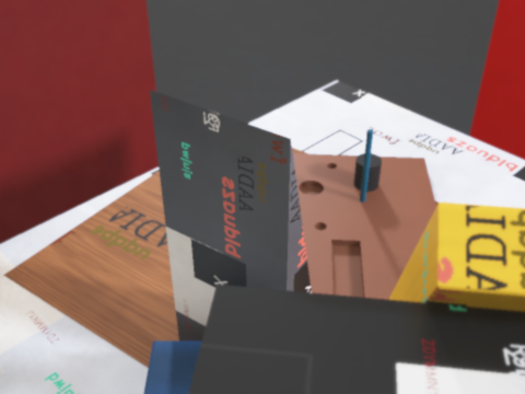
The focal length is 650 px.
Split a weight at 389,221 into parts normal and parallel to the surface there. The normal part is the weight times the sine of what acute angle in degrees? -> 90
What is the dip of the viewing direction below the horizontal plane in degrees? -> 37
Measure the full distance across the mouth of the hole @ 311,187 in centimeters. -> 1.9
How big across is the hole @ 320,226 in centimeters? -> 0.9
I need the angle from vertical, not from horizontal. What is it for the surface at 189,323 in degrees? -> 0
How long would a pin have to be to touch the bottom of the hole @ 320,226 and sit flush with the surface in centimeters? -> 0.3
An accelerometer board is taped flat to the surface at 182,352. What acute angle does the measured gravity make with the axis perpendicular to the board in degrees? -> 0
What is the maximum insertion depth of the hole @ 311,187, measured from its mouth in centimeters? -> 0.5
